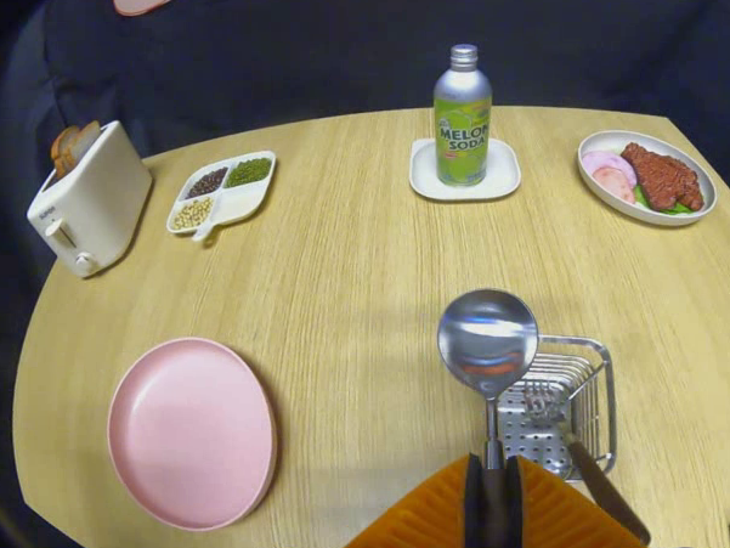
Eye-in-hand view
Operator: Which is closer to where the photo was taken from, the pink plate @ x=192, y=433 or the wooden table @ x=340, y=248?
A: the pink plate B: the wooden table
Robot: A: the pink plate
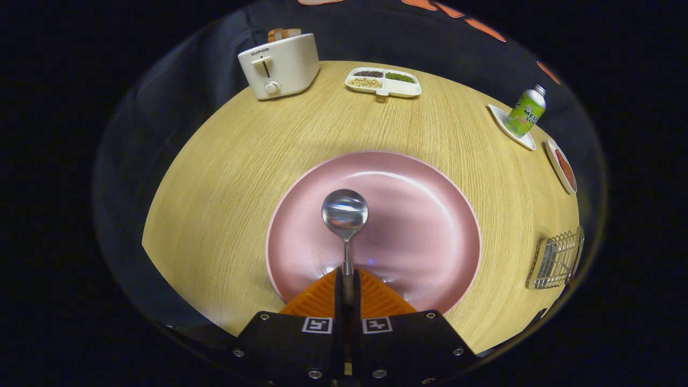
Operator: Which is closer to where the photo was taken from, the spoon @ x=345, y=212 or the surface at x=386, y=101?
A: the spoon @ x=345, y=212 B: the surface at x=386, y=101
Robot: A: the spoon @ x=345, y=212
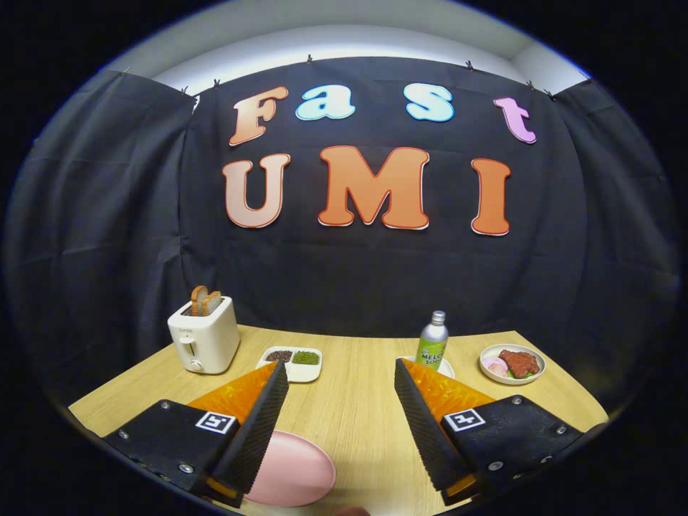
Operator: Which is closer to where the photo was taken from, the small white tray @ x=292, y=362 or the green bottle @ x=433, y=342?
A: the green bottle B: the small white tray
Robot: A: the green bottle
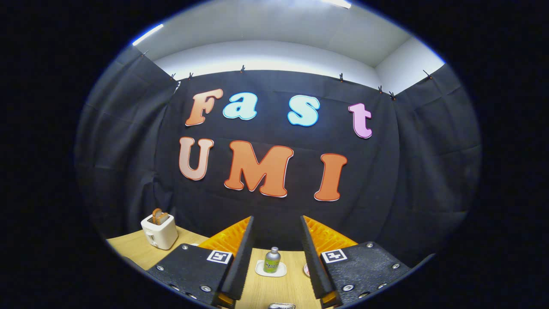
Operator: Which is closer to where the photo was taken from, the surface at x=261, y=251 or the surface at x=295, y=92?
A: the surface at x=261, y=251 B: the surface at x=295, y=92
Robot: A: the surface at x=261, y=251
